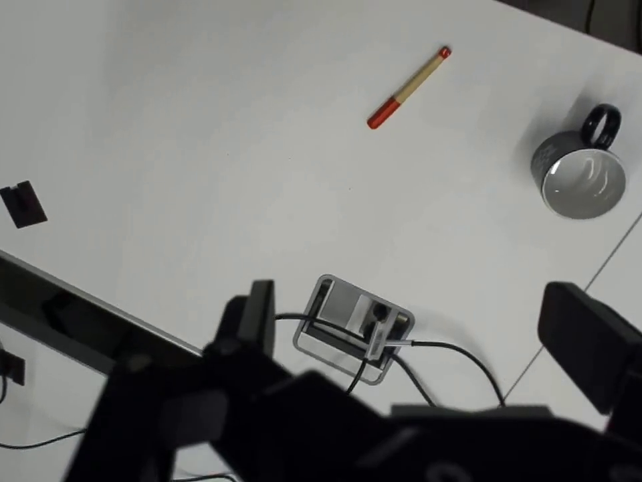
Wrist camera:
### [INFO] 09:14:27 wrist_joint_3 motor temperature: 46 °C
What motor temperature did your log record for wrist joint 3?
46 °C

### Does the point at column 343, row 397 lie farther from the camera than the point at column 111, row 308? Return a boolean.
false

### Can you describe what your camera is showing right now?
I'm looking down at a white tabletop with a mug, a marker and a metal-framed cable box set into it, with my dark gripper along the bottom edge.

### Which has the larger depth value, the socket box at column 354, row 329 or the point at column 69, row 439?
point at column 69, row 439

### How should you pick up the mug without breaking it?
Grip it gently but firmly, keeping it steady.

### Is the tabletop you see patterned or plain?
Mostly plain white

